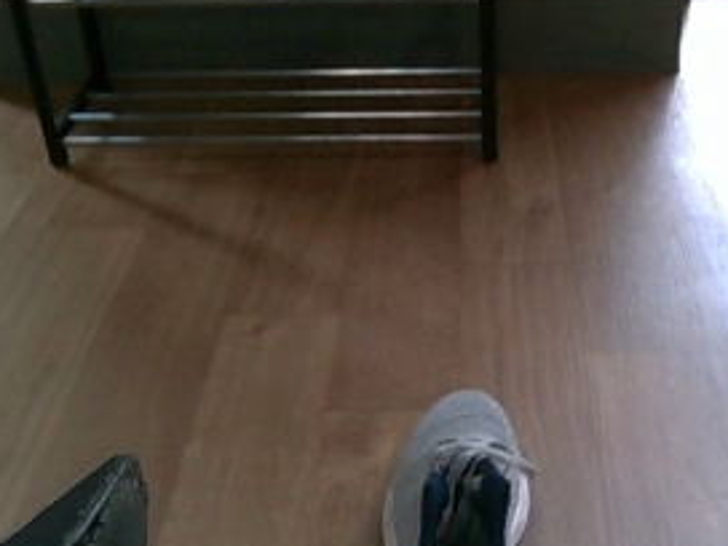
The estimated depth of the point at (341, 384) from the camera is 89.1 centimetres.
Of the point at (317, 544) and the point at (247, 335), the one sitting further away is the point at (247, 335).
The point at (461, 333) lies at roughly 93.7 centimetres from the camera.
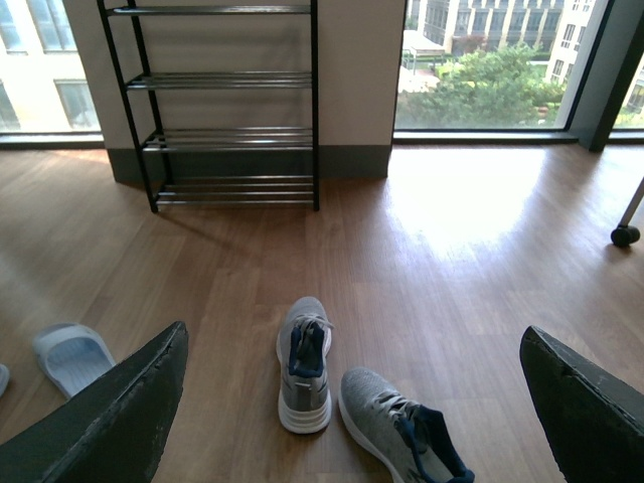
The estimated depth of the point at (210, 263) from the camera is 97.6 centimetres.
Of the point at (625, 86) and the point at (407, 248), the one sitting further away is the point at (625, 86).
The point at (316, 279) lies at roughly 92.5 centimetres from the camera.
